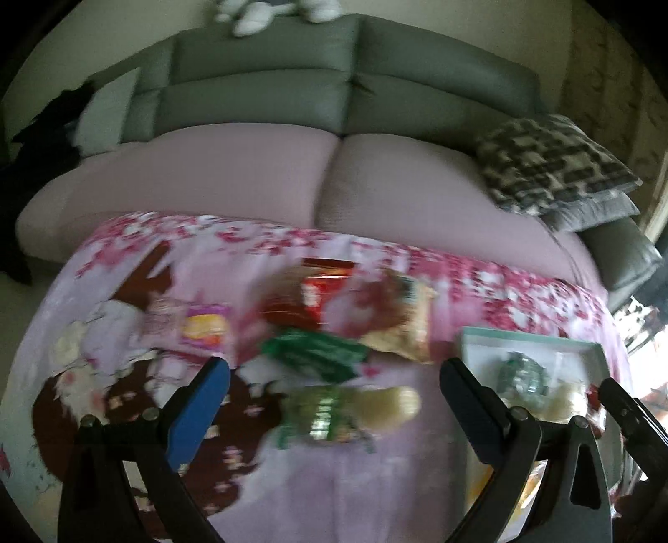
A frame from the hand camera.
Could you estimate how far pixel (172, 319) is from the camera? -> 19.9 cm from the camera.
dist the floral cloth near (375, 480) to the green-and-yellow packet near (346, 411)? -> ~6.7 cm
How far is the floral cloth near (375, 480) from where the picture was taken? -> I'd estimate 16.3 cm.
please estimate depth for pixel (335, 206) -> 43.3 cm, roughly.
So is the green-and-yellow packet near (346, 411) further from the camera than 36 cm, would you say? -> no
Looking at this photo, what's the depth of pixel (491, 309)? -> 28.4 cm.
